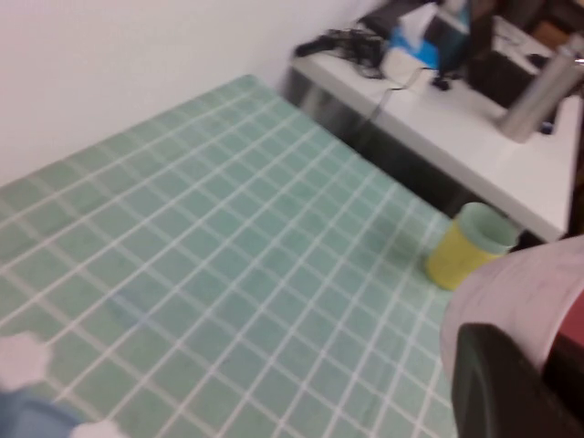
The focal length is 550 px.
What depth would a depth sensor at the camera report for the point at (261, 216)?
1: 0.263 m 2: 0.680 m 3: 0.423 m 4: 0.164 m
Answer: 2
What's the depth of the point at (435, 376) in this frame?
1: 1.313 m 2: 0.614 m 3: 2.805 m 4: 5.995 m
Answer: 2
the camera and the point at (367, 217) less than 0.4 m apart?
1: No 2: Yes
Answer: 1
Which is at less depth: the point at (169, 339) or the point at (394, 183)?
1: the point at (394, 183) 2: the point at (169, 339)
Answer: 2
